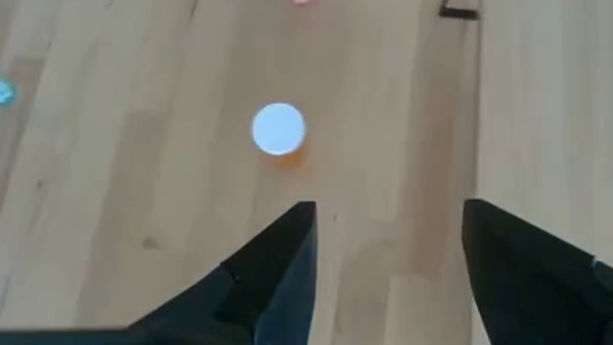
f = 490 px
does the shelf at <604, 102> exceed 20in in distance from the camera no
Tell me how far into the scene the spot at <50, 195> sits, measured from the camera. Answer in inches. 19.3
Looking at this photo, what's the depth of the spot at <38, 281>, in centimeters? 47.6
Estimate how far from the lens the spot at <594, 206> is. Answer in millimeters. 317
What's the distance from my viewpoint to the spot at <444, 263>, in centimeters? 45.8
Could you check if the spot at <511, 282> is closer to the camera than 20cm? yes
